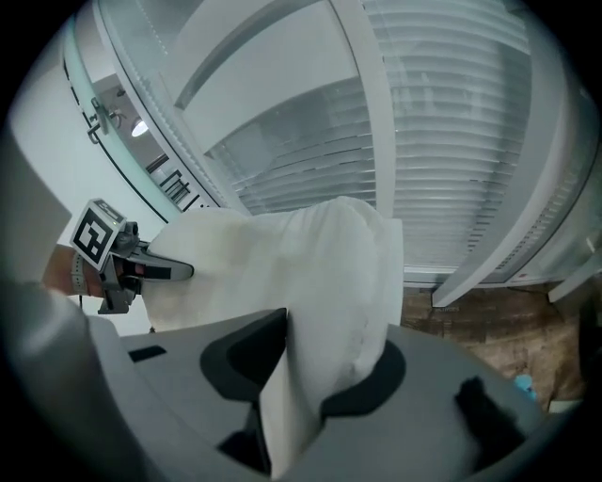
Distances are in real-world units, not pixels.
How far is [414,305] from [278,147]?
2.398 ft

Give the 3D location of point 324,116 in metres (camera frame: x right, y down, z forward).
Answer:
(0.032, -0.179, 0.167)

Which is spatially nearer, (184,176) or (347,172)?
(347,172)

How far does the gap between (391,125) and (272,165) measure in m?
0.224

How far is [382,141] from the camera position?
12.9 centimetres

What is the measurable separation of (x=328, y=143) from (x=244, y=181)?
21.7 centimetres

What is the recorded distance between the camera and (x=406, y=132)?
0.164m

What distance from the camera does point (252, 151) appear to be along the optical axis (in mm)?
250

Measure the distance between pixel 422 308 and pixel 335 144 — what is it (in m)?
0.688

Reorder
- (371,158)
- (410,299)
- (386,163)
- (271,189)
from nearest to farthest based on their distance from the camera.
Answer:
(386,163), (371,158), (271,189), (410,299)

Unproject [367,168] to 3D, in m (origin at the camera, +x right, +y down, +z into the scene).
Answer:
(0.110, -0.120, 0.212)

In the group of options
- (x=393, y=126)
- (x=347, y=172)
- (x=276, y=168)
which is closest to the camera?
(x=393, y=126)

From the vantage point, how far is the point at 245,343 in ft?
0.200

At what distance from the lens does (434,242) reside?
0.317 meters

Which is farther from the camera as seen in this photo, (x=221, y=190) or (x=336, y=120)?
(x=221, y=190)

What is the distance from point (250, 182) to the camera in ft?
1.040

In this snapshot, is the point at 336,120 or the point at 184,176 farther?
the point at 184,176

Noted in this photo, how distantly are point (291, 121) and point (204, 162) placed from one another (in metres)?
0.215

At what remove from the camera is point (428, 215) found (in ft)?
0.869

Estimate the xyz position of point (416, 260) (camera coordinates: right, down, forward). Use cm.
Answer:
(39.1, 7.0, 40.6)

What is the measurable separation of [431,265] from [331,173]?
1.589 feet

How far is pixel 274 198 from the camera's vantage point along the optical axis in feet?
1.121

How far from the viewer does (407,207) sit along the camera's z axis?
274 mm
